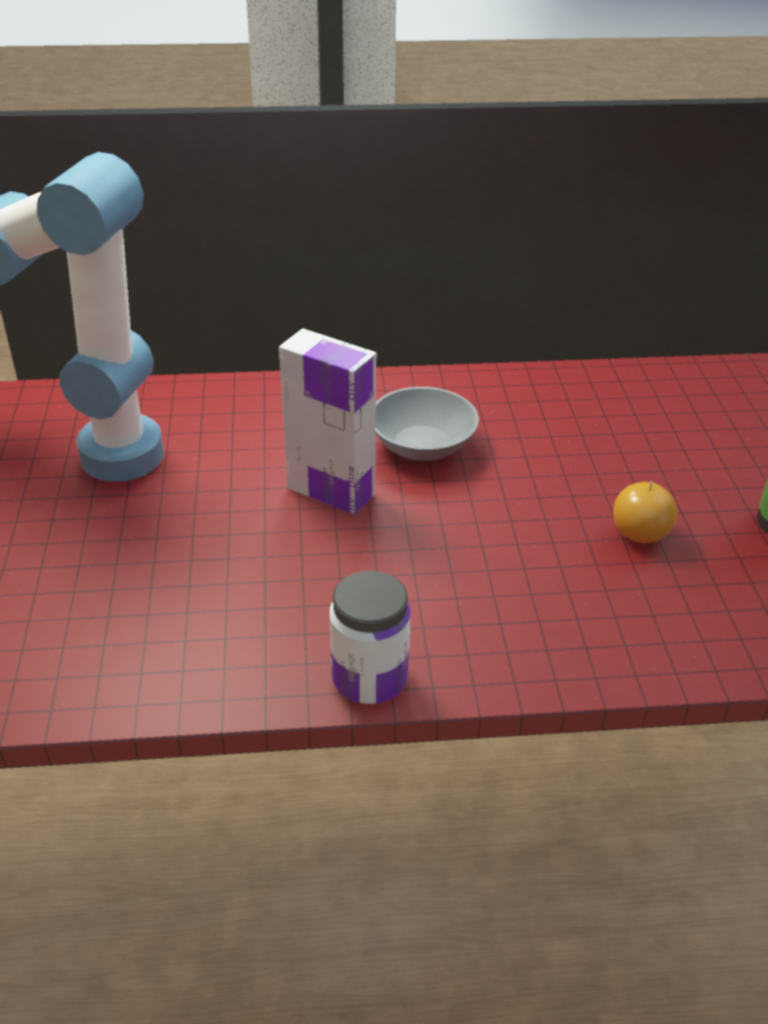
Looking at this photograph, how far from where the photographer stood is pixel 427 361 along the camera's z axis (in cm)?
170.7

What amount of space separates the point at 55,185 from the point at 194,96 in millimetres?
3921

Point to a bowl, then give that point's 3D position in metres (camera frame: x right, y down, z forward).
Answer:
(424, 422), at (0.048, -0.105, 1.257)

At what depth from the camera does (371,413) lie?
1.09 meters

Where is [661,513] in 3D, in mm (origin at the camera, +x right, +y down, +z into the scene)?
(278, 2, 1069)

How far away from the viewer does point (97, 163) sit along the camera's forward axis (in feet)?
3.27

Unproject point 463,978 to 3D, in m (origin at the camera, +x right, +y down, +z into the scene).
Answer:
(0.119, 0.699, 1.600)

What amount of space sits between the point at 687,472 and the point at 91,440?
2.179 feet

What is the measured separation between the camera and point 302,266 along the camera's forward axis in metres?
1.58

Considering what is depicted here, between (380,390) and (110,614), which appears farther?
(380,390)

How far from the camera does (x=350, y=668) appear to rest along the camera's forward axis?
0.91 m

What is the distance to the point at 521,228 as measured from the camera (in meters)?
1.57

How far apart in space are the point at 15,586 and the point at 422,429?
486mm

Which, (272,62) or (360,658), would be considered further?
(272,62)

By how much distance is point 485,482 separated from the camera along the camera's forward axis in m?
1.18

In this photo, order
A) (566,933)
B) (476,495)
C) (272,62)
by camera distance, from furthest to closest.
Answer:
(272,62), (566,933), (476,495)

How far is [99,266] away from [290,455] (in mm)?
271

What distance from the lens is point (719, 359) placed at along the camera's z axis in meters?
1.39
